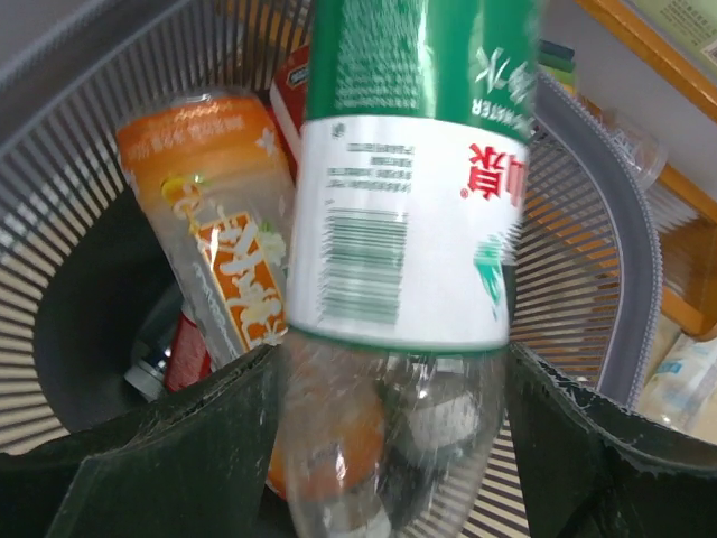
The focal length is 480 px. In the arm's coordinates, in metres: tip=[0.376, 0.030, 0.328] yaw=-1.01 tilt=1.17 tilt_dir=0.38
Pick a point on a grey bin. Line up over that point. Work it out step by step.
Grey bin: pixel (43, 191)
Where the gripper would land: (394, 352)
Gap right in the image ≈ -0.115 m
Gap up in the image ≈ 0.058 m
Image right, in the arm's axes = (cos(yaw), sin(yaw)) = (cos(-1.01), sin(-1.01)) = (0.532, -0.847)
Image up, in the arm's axes = (-sin(yaw), cos(yaw)) = (0.847, 0.532)
Move = gap right × image right + gap up × image up = -0.115 × (0.532, -0.847) + 0.058 × (0.847, 0.532) = (-0.012, 0.128) m
Target = tip + move = (0.376, 0.030) + (-0.012, 0.128) = (0.364, 0.158) m
Distance to move = √((-0.012)² + 0.128²) = 0.129 m
Lined up already (within 0.02 m)? 0.129 ≥ 0.02, so no
